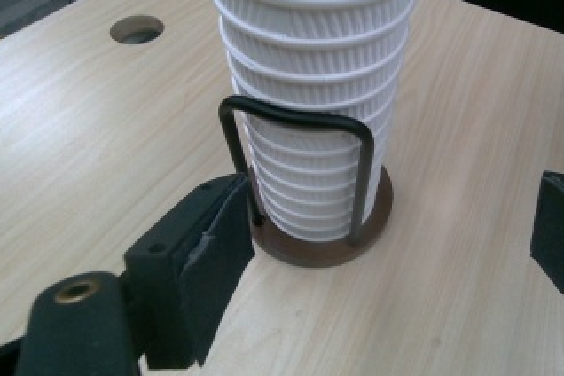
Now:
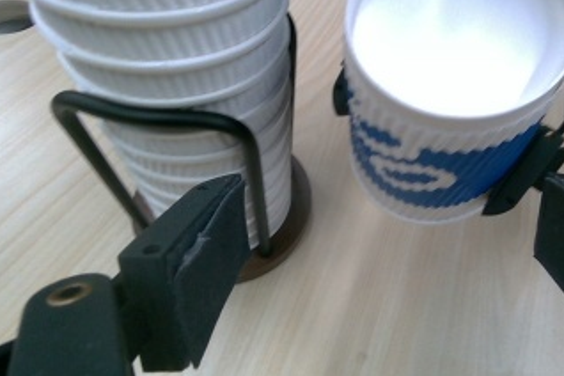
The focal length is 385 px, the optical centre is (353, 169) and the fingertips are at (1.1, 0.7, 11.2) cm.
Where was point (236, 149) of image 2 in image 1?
[355, 147]
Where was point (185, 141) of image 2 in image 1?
[317, 138]
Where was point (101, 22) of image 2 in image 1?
[286, 46]
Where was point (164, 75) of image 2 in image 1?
[316, 86]
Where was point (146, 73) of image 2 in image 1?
[304, 84]
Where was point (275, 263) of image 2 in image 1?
[360, 251]
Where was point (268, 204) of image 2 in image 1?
[366, 197]
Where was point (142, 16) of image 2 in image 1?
[316, 43]
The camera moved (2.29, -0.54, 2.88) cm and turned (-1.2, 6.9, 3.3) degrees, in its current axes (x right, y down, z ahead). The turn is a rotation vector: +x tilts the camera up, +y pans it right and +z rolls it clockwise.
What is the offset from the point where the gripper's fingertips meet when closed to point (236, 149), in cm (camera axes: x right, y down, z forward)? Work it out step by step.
Same point in image 1: (355, 147)
Lens distortion: small
With the camera's turn undone = (355, 147) rotated by (1.2, -6.9, -3.3) degrees = (307, 140)
Disparity in x = 307 − 236 = 71 px
Pixels from centre = 307 − 353 = -46 px
Depth = (focal length × move right − pixels from centre × move ahead) / disparity = (385 × 2.29 − (-46) × 2.88) / 71 = (881.65 − (-132.48)) / 71 = 1014.13 / 71 = 14.3 cm
Right of the camera = (x − centre x) × depth / focal length = (236 − 353) × 14.3 / 385 = -4.3 cm
Down from the camera = (y − centre y) × depth / focal length = (149 − 169) × 14.3 / 385 = -0.7 cm
From the fingertips = (right, down, depth) − fingertips = (-4.3, -0.7, 14.3) − (1.1, 0.7, 11.2) = (-5.4, -1.4, 3.1) cm
Between the fingers? no
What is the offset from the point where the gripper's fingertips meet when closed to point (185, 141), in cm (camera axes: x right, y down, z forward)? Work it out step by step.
Same point in image 1: (317, 138)
Lens distortion: small
With the camera's turn undone = (317, 138) rotated by (1.2, -6.9, -3.3) degrees = (267, 133)
Disparity in x = 267 − 185 = 82 px
Pixels from centre = 267 − 353 = -86 px
Depth = (focal length × move right − pixels from centre × move ahead) / disparity = (385 × 2.29 − (-86) × 2.88) / 82 = (881.65 − (-247.68)) / 82 = 1129.33 / 82 = 13.8 cm
Right of the camera = (x − centre x) × depth / focal length = (185 − 353) × 13.8 / 385 = -6.0 cm
Down from the camera = (y − centre y) × depth / focal length = (141 − 169) × 13.8 / 385 = -1.0 cm
From the fingertips = (right, down, depth) − fingertips = (-6.0, -1.0, 13.8) − (1.1, 0.7, 11.2) = (-7.1, -1.7, 2.6) cm
Between the fingers? no
